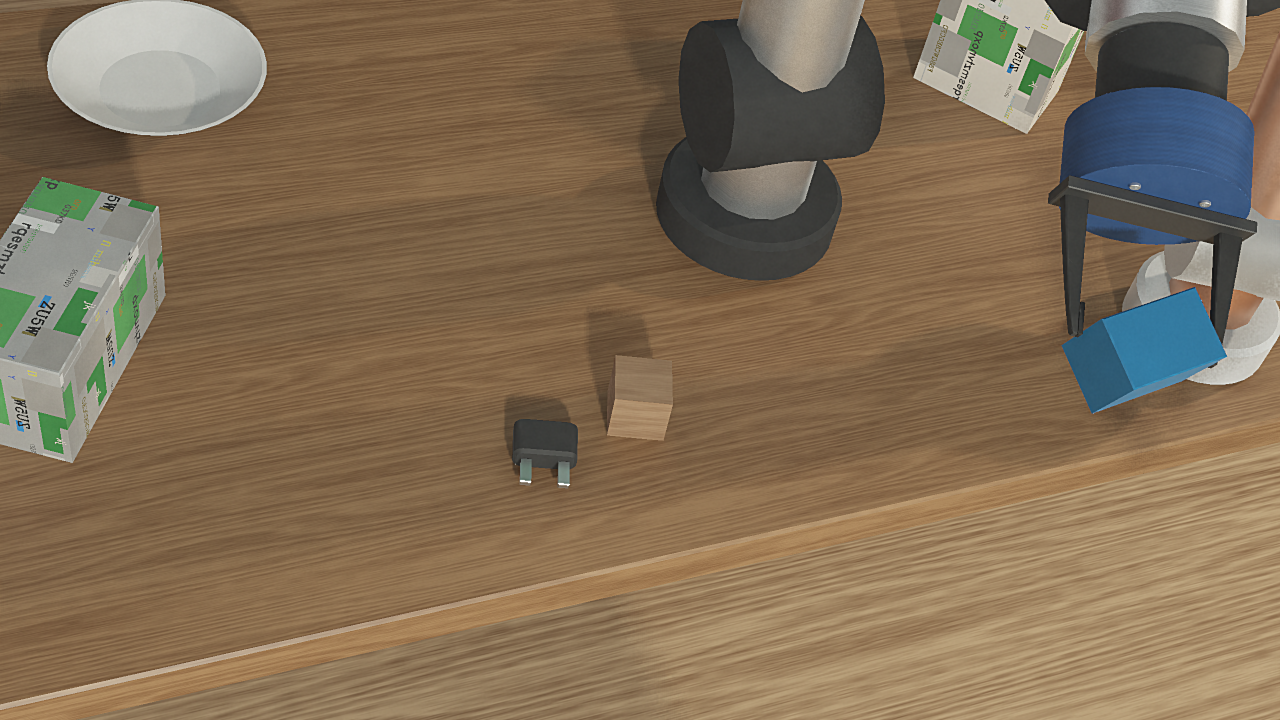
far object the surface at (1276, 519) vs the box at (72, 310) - the surface at (1276, 519)
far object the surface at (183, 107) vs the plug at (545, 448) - the surface at (183, 107)
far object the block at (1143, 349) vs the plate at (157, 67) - the plate
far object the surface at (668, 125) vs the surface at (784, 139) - the surface at (668, 125)
